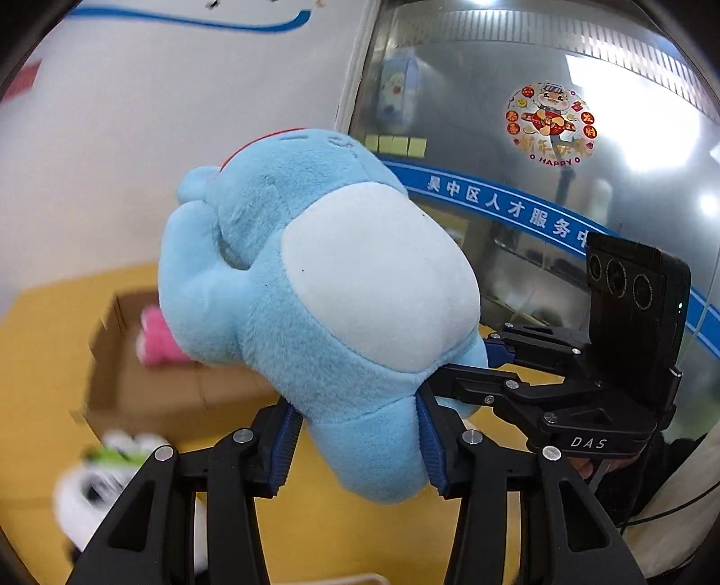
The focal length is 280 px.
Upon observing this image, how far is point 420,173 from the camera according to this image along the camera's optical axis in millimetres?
946

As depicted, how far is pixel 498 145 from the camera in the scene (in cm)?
69.7

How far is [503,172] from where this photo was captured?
0.715 metres

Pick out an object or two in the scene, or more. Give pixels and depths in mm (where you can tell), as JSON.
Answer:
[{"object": "yellow table", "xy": [45, 360]}, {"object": "blue plush toy", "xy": [324, 306], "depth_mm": 89}, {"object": "cardboard box", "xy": [149, 396], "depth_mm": 348}]

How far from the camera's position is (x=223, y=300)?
0.314 feet

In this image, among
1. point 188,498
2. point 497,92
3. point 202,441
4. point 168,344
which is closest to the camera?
point 188,498

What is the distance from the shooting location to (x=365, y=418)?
9.8 centimetres

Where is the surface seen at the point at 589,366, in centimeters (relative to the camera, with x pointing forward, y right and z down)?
(11.0, 12.9, 3.1)

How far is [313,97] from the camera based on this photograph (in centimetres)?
88.5

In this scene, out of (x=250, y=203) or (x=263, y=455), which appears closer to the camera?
(x=263, y=455)

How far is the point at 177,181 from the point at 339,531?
3.471 feet

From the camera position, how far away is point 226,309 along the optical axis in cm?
9.5

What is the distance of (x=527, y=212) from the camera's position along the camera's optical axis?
0.697 meters

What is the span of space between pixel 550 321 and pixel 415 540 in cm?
75.7

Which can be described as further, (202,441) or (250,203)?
(202,441)

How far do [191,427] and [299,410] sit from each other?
0.293 metres

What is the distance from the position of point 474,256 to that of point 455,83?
2.248 ft

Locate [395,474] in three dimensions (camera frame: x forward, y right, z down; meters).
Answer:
(0.099, 0.016, 0.068)
